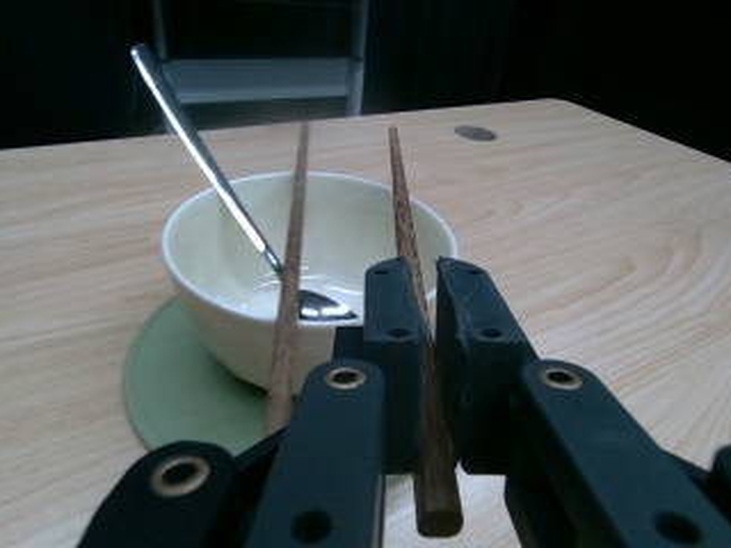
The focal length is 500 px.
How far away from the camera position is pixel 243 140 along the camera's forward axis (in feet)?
1.533

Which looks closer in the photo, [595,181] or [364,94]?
[595,181]

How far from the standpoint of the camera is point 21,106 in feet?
4.859

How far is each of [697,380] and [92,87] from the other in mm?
1757

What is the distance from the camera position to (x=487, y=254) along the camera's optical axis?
343mm

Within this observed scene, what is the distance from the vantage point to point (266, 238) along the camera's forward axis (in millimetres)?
257

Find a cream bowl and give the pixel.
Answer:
(231, 297)

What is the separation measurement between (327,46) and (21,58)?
0.972 meters

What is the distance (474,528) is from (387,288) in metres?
0.132

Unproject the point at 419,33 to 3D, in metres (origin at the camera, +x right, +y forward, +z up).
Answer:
(0.229, 2.102, 1.026)

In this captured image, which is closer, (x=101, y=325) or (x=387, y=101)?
(x=101, y=325)

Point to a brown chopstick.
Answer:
[407, 215]

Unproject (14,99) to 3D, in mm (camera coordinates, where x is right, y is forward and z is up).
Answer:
(-1035, 1469, 516)

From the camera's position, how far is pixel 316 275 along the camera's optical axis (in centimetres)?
26.6

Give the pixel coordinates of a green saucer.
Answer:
[167,387]

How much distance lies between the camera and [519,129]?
59.4cm

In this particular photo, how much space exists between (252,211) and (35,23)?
159.9 centimetres

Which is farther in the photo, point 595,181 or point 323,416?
point 595,181

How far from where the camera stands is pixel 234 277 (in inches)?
9.66

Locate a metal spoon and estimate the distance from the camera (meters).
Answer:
[202, 147], 0.233 meters

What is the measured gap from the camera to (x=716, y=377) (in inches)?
10.39
